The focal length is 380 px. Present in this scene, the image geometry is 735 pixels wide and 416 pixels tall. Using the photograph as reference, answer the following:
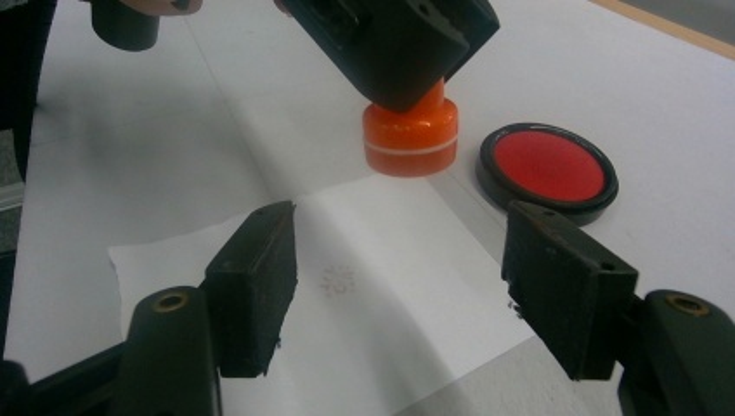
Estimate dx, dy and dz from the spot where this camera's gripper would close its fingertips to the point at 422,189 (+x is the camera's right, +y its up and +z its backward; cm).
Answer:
(2.0, 1.6, -8.2)

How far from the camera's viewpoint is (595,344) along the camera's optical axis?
6.6cm

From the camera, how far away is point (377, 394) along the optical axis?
0.417ft

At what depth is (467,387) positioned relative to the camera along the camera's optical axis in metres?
0.13

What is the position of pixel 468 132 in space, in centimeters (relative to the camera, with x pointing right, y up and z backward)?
(6.2, 4.6, -22.9)

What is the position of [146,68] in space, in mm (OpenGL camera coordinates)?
(-155, 98, -262)

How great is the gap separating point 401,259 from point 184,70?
8.27 inches

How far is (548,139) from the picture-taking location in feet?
0.68

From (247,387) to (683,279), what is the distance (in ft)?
0.61

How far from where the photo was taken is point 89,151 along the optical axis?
8.00 inches

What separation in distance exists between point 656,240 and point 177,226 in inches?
8.83

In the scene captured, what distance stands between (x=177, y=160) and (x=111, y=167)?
0.03 meters

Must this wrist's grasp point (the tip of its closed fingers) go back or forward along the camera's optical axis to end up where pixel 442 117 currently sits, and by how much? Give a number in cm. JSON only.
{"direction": "back", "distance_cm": 2.1}

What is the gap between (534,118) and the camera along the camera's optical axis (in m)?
0.24

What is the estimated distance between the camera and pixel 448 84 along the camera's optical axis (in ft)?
0.87

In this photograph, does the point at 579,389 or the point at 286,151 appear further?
the point at 286,151

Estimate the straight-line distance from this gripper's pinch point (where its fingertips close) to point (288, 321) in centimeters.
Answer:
6.2

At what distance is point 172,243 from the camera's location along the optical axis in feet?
0.54

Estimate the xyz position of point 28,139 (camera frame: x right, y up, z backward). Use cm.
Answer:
(-19.9, 4.0, -22.0)

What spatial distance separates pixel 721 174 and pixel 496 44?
18.0 cm

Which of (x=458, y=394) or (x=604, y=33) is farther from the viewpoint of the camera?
(x=604, y=33)

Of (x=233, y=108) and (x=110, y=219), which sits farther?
(x=233, y=108)

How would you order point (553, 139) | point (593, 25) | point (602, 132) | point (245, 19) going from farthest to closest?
point (593, 25)
point (245, 19)
point (602, 132)
point (553, 139)

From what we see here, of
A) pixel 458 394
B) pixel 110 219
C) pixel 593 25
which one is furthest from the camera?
pixel 593 25

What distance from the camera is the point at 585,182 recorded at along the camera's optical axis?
18.4 centimetres

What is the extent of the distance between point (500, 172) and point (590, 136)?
8.9 cm

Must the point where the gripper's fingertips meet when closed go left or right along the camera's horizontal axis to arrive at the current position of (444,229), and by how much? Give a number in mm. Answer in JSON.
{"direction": "right", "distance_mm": 28}
